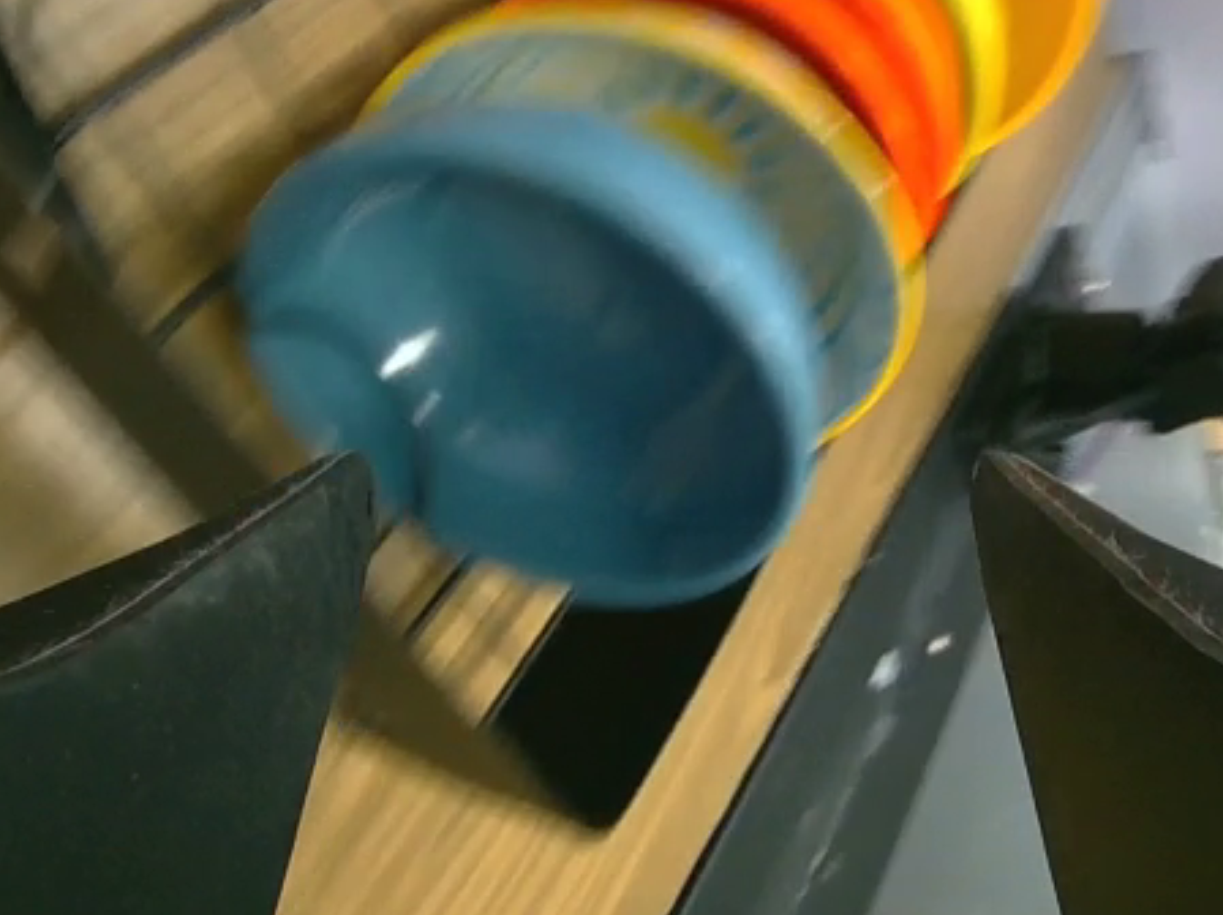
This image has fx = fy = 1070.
Input: the plain blue bowl, width
Tell me briefly.
Output: roughly 4.3 inches
Input: From this vantage point, how far off is the plain blue bowl? Tell me briefly.
Output: I'd estimate 8.7 inches.
